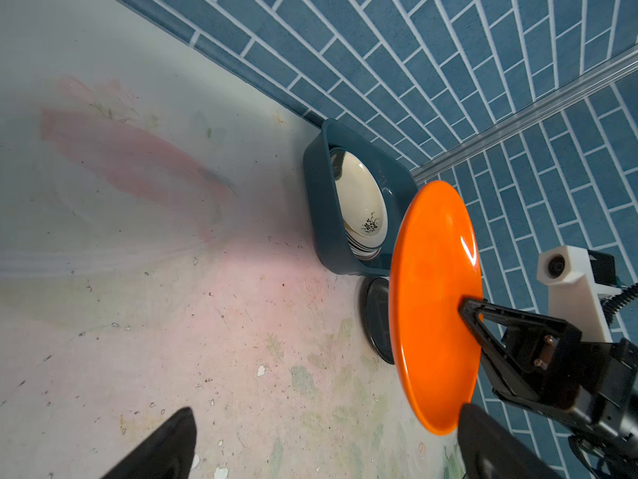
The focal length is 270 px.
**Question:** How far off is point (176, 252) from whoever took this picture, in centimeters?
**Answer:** 28.1

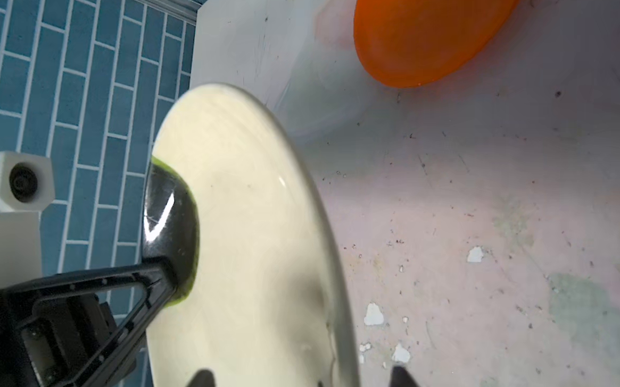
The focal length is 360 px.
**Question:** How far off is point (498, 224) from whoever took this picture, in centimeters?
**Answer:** 24.2

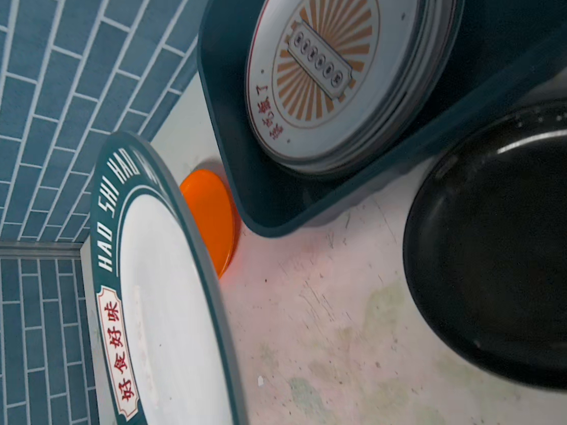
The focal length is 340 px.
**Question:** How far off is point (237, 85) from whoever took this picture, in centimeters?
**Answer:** 38.3

